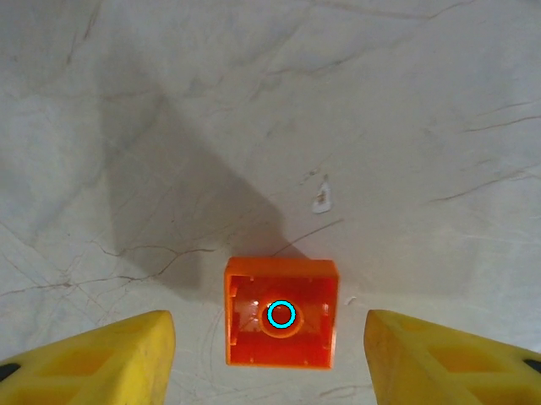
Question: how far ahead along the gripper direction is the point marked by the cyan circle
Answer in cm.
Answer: 0.7

